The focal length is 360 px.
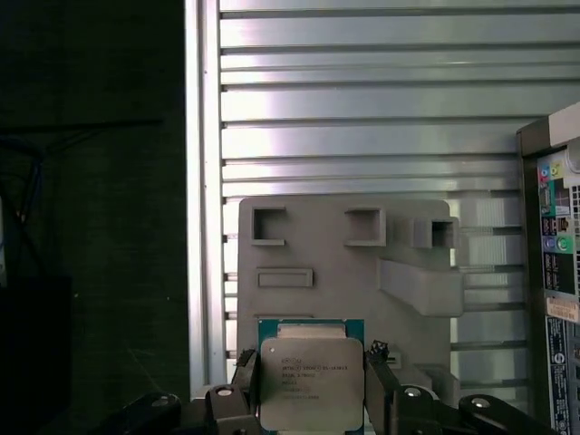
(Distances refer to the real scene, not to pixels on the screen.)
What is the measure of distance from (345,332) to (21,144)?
120.0 centimetres

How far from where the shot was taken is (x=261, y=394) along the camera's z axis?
148mm

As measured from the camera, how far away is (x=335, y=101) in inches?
14.96

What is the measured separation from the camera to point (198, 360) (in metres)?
0.369

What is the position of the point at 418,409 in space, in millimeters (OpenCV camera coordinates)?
(36, 53, 100)

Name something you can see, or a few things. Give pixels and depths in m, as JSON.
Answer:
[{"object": "ribbed metal table", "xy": [363, 117], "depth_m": 0.380}, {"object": "cpu", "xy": [312, 386], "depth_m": 0.147}, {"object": "grey slotted fixture", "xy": [334, 262], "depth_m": 0.367}]

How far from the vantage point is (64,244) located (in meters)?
1.190

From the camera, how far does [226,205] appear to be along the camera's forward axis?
37.7 cm

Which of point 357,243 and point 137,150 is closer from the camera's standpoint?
point 357,243

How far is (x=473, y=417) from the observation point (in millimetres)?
101

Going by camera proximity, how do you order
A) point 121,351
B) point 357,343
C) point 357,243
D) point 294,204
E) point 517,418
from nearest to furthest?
point 517,418
point 357,343
point 357,243
point 294,204
point 121,351

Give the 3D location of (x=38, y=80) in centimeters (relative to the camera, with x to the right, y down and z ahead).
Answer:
(-85.3, -48.5, 120.9)

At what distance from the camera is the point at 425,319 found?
0.368m

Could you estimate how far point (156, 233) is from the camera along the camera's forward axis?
1185mm

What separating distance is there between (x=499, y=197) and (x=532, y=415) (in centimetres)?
23.0

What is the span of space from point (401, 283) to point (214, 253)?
0.621 ft

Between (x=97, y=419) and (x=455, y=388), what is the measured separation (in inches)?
49.08
